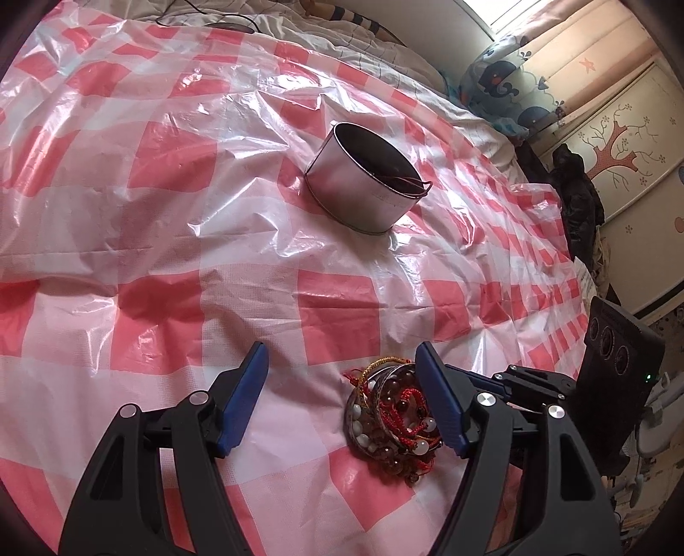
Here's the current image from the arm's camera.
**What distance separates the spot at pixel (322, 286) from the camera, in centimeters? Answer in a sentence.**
Looking through the camera, the spot at pixel (322, 286) is about 15.7 centimeters away.

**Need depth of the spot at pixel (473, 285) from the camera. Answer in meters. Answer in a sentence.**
The distance between the lens and the spot at pixel (473, 285) is 0.264 meters.

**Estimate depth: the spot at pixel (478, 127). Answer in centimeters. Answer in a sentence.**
Seen from the camera, the spot at pixel (478, 127) lies at a depth of 67.1 centimeters.

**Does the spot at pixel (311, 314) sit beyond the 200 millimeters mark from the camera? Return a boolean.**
false

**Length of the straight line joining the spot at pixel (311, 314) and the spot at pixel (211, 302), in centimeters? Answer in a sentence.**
The 3D distance between the spot at pixel (311, 314) and the spot at pixel (211, 302) comes to 5.6 centimeters.

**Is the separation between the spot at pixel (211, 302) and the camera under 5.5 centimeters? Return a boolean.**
false

